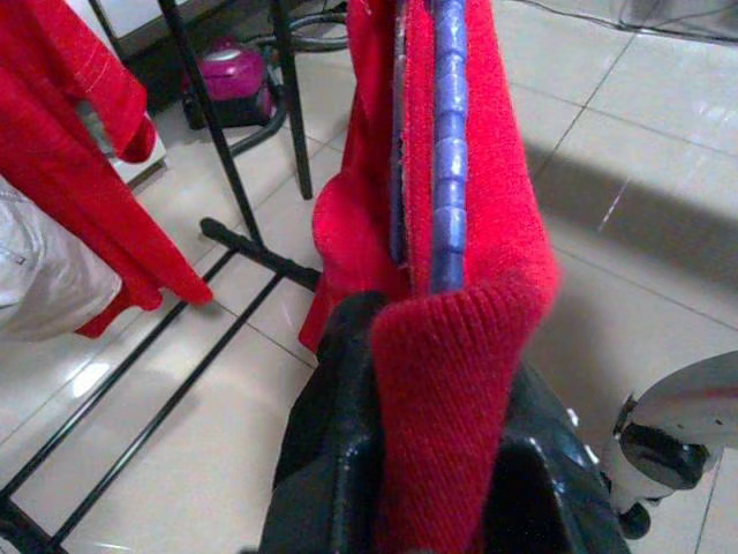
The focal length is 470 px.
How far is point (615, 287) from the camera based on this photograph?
98.1 cm

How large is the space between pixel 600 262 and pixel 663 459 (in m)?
0.606

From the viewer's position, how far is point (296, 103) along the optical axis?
0.936 metres

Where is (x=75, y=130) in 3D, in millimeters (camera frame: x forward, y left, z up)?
(499, 319, 160)

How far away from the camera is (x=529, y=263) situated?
6.2 cm

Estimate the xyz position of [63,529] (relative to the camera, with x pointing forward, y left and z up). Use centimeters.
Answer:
(78.8, 51.9, -41.8)

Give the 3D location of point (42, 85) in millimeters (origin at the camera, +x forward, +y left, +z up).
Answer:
(455, 323, 191)

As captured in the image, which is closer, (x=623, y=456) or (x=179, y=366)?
(x=623, y=456)

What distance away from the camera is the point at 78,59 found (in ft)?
1.434

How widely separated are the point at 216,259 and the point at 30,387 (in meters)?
0.442

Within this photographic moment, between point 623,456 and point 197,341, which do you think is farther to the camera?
point 197,341

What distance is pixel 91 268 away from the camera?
0.599m

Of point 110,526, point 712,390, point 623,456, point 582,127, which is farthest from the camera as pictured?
point 582,127

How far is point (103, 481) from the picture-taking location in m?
0.825

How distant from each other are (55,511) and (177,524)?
0.220m

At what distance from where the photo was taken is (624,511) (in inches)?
26.73

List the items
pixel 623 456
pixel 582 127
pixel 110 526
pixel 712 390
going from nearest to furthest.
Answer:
pixel 712 390 < pixel 623 456 < pixel 110 526 < pixel 582 127

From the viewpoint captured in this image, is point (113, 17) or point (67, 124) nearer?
point (67, 124)

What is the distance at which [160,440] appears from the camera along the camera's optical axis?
0.861 m

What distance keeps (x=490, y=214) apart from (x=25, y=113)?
0.554m

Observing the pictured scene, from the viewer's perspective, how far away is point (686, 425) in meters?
0.449

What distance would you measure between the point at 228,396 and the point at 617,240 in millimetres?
892

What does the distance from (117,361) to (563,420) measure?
105.6cm
